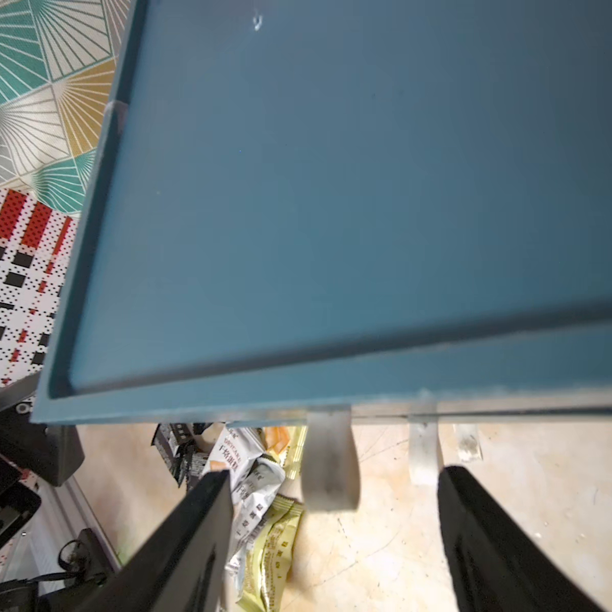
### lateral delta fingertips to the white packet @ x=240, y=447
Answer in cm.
Left 8 centimetres.

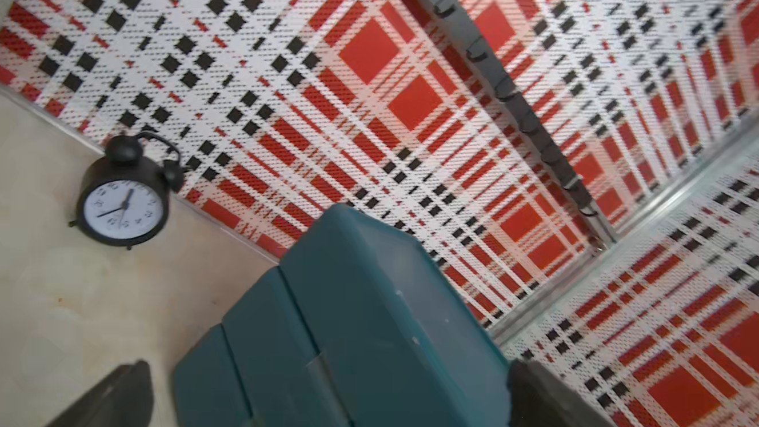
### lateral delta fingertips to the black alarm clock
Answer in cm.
Left 20 centimetres.

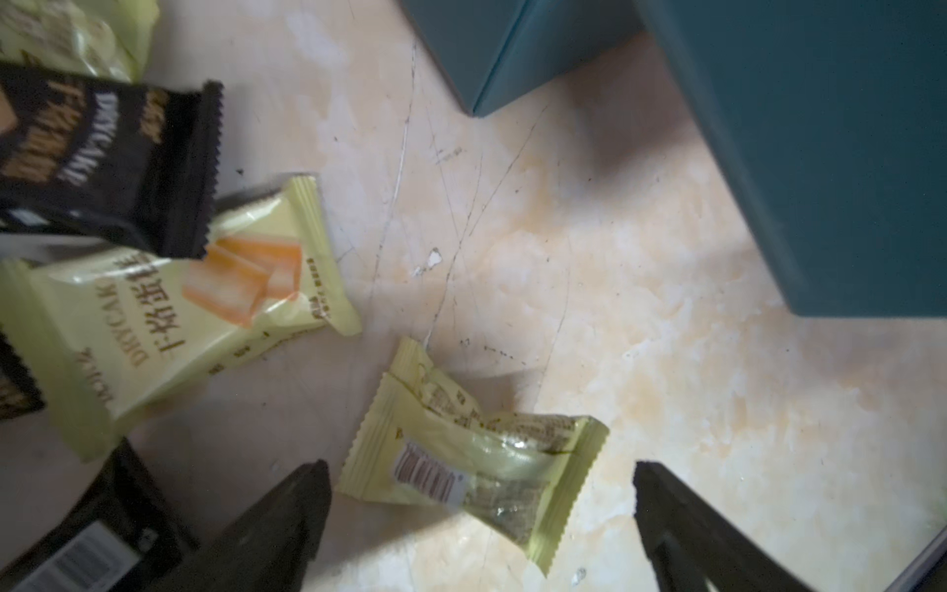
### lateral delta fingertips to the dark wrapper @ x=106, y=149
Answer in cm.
Left 10 centimetres.

